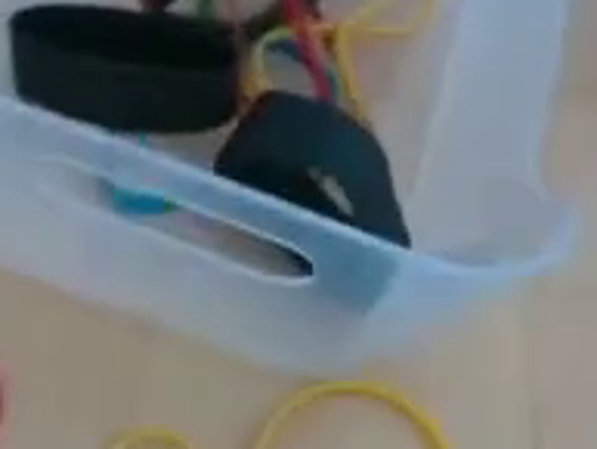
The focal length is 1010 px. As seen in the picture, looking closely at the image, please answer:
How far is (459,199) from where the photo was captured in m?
0.292

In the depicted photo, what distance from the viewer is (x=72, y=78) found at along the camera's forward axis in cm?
25.0

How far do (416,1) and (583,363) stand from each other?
12.0 centimetres

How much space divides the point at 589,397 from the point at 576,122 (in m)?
0.087

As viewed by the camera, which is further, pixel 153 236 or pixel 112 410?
pixel 153 236

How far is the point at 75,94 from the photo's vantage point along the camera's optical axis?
0.829 feet

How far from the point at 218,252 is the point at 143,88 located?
0.149 feet

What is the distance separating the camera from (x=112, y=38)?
0.829ft

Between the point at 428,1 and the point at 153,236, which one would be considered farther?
the point at 428,1

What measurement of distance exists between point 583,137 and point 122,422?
16.5cm

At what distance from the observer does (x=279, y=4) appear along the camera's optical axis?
0.929 feet

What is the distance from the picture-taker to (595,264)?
296 mm

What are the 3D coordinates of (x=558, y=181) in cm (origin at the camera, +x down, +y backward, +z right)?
(-1.1, -30.6, 7.2)

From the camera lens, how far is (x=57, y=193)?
256 mm

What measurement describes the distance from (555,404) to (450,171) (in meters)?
0.071

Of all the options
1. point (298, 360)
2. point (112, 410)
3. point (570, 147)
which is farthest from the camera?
point (570, 147)

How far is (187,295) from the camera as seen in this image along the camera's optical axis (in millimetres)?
253

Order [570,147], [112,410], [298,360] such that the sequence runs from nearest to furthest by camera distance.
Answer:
[112,410]
[298,360]
[570,147]

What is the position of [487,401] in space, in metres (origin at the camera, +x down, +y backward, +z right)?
(0.046, -0.265, 0.047)

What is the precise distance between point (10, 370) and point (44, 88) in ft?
0.238

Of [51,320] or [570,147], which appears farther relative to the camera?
[570,147]

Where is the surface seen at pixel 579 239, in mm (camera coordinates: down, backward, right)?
(5, -298, 77)

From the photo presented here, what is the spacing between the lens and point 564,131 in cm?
31.6
